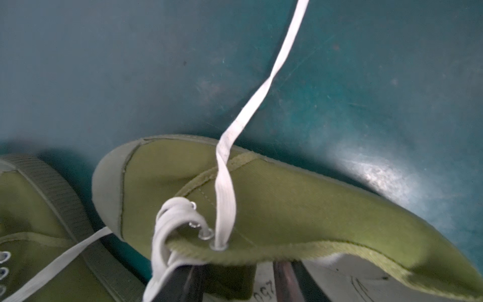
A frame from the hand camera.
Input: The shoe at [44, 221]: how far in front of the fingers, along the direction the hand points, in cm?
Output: 5.3
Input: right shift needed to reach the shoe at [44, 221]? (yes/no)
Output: no
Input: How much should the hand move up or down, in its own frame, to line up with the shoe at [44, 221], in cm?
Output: 4.6 down
